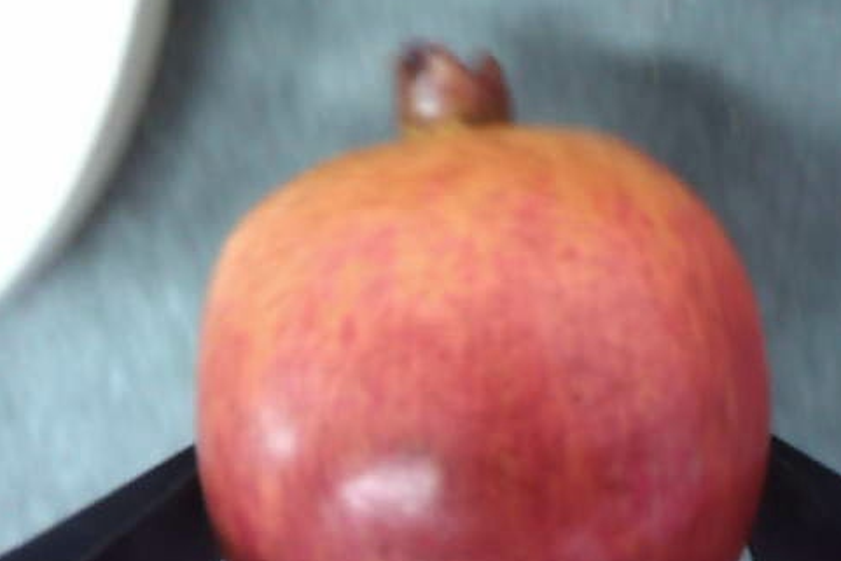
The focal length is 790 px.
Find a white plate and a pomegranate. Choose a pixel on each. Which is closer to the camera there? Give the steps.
White plate: pixel (18, 56), depth: about 17.8 cm
Pomegranate: pixel (481, 390), depth: about 7.8 cm
Comparison: 7.8 < 17.8
Closer to the camera: pomegranate
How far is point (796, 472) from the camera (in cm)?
10.8
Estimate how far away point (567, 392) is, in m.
0.079
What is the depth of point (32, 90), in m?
0.176
